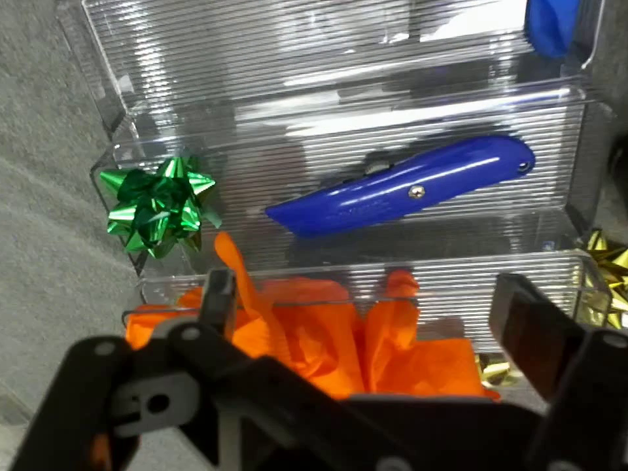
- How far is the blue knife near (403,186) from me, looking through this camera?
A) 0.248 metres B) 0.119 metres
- A
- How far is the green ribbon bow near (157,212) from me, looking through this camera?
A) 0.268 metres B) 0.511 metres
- A
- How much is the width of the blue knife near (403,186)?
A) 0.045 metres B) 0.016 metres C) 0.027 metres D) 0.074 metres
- C
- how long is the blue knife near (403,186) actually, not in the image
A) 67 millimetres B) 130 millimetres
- B
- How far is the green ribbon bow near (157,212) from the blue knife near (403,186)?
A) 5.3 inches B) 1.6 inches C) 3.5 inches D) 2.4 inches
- A
